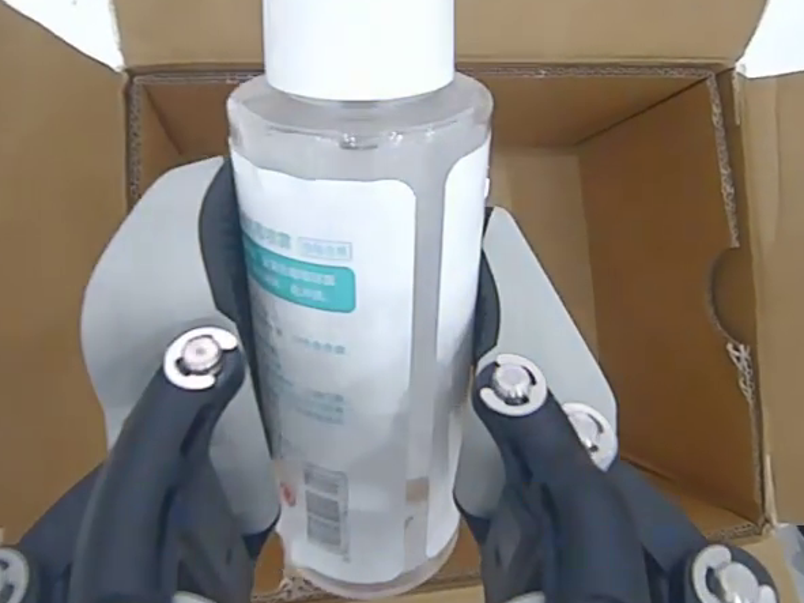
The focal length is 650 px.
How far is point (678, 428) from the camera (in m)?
0.383
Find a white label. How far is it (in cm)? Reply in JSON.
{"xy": [328, 248], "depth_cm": 9.9}
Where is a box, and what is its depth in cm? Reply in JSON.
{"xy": [757, 252], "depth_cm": 32.8}
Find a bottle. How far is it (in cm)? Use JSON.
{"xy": [358, 143], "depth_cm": 9.2}
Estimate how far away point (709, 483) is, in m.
0.359
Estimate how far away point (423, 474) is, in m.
0.122
